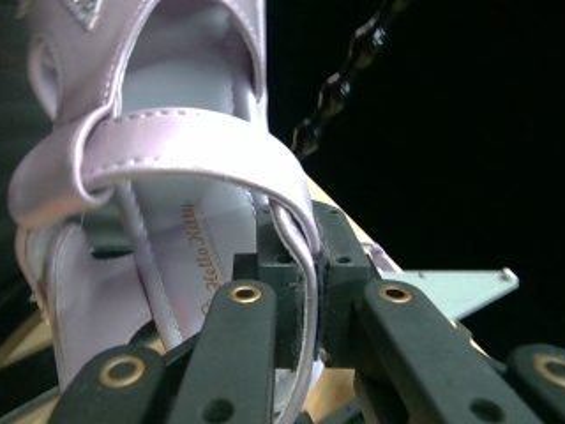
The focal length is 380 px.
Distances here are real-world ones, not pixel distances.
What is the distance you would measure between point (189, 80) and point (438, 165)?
103.4 cm

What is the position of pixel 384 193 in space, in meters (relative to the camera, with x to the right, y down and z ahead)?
(0.303, -0.056, 1.176)

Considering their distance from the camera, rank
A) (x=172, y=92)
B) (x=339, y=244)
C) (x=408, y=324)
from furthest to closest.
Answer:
1. (x=172, y=92)
2. (x=339, y=244)
3. (x=408, y=324)

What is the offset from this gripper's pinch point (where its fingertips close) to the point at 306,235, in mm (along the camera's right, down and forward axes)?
(3, -2, -27)

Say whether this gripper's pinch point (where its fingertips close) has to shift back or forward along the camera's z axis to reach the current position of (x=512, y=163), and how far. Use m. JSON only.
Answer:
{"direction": "forward", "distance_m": 0.823}

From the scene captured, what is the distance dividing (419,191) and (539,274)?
347 millimetres

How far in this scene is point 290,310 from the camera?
0.085 m

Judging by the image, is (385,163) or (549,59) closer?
(549,59)

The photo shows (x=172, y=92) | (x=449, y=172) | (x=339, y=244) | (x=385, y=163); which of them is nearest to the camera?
(x=339, y=244)

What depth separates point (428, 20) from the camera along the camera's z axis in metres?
0.966

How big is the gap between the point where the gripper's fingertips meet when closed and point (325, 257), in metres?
0.030

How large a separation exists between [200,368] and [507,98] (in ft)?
3.419

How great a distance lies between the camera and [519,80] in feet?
2.893

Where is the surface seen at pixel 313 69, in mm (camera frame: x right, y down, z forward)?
(102, -480, 1303)

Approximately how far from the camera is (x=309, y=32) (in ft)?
4.181

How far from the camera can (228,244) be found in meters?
0.133

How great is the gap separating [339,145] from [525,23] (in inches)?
21.19

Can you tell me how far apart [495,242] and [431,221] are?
16.5 centimetres

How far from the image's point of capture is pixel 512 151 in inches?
36.60

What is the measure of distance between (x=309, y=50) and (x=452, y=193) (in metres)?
0.658

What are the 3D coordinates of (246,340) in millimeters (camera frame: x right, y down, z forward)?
(-6, 20, 61)

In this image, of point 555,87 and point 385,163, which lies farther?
point 385,163

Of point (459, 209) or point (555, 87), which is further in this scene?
point (459, 209)

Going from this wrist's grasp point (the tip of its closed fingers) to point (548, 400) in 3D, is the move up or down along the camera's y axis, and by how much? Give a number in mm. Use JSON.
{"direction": "down", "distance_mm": 18}

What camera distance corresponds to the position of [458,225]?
1065mm

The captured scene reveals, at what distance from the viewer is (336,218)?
0.342 feet

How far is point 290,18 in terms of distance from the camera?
4.273 ft
